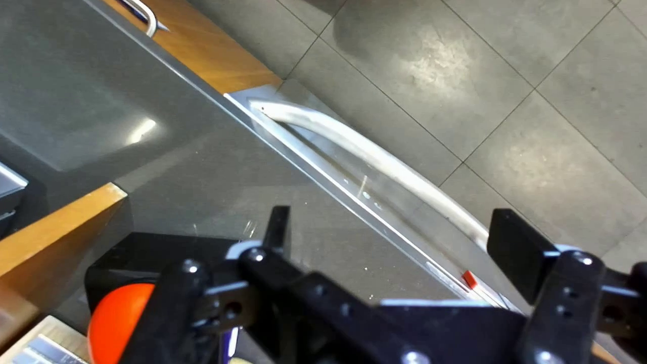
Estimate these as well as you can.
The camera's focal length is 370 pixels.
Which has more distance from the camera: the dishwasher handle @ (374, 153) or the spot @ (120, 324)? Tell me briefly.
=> My answer is the dishwasher handle.
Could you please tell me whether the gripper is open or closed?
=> It is open
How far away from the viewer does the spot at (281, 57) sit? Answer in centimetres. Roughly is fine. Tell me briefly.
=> About 112 cm from the camera.
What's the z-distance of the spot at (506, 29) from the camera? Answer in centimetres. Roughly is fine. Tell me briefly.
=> Roughly 109 cm from the viewpoint.
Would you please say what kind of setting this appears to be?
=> A kitchen with a countertop
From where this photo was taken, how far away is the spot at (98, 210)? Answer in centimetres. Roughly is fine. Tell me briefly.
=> Close to 30 cm.
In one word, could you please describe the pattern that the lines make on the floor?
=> Grid
